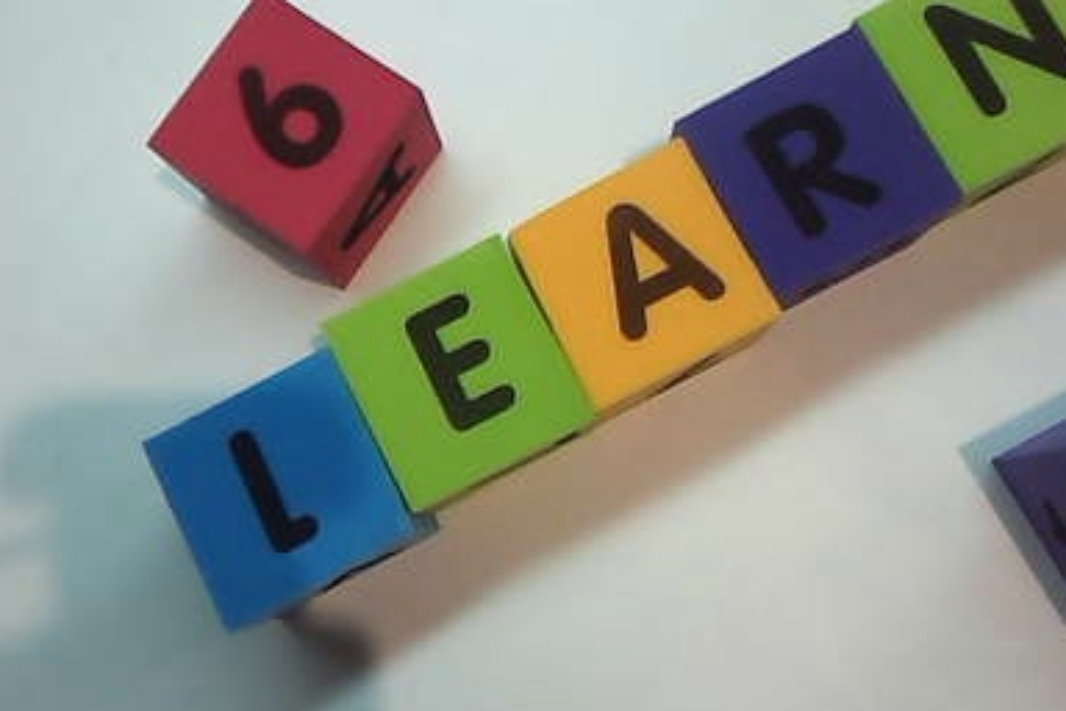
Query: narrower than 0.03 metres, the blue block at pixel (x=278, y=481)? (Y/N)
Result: N
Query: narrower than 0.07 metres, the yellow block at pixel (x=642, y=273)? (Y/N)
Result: Y
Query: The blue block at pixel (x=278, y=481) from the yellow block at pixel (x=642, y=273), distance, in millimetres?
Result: 99
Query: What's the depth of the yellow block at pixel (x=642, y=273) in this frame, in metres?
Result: 0.298
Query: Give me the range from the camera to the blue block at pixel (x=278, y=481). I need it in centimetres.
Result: 29.8
